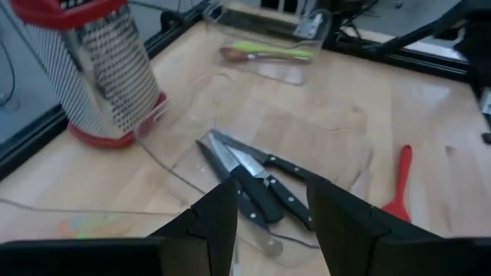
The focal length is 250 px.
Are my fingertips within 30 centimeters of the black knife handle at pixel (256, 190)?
yes
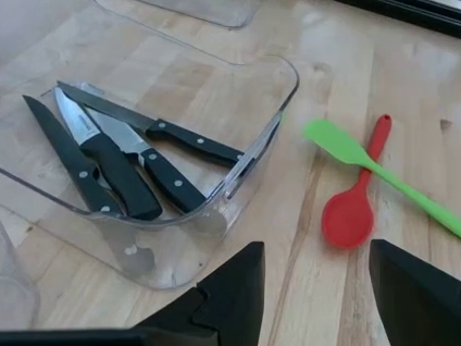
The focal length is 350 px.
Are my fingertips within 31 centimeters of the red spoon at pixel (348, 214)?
yes
